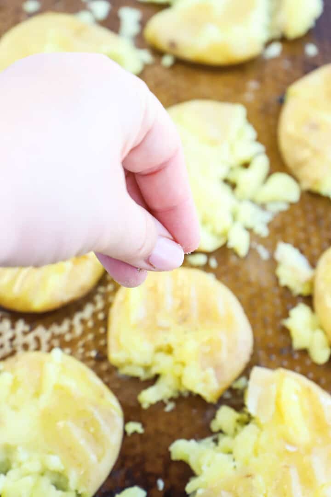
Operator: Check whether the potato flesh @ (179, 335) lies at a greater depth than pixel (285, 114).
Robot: no
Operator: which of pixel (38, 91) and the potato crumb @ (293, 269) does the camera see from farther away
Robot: potato crumb @ (293, 269)
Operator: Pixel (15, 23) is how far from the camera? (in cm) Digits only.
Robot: 32.6
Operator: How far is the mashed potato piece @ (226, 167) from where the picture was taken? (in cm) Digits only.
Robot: 29.6
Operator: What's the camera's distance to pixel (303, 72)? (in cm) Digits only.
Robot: 32.2
